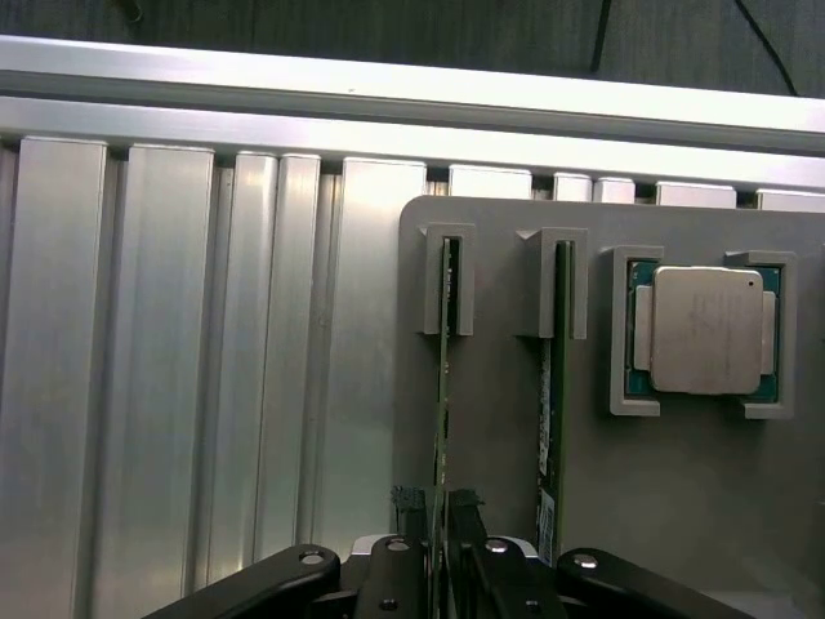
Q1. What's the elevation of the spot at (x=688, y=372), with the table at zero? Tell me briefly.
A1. It's 0.021 m up.

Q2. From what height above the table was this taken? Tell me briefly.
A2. The camera is at 0.188 m.

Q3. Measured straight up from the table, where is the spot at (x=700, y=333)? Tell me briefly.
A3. It's 0.021 m up.

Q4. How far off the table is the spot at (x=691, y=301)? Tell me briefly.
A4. Its height is 0.021 m.

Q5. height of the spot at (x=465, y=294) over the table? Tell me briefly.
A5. Its height is 0.029 m.

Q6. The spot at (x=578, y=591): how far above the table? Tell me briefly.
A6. It's 0.088 m up.

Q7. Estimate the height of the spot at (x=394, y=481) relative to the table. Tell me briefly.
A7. It's 0.000 m up.

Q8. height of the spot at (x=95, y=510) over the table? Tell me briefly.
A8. Its height is 0.000 m.

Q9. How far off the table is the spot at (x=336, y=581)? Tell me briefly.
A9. Its height is 0.085 m.

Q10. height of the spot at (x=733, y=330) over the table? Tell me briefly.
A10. Its height is 0.021 m.

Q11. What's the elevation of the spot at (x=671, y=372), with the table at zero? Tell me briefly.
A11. Its height is 0.021 m.

